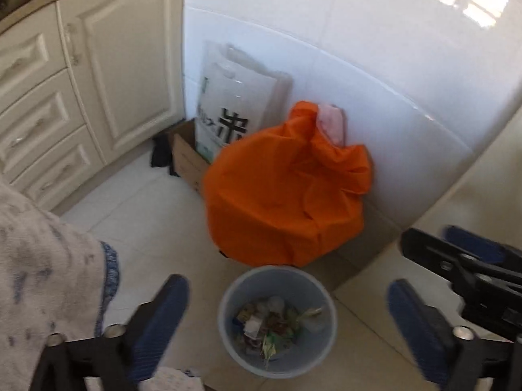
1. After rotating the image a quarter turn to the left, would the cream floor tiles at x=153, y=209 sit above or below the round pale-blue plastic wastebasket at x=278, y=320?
Below.
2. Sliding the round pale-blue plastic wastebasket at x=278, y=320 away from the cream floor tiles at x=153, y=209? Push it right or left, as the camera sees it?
Right.
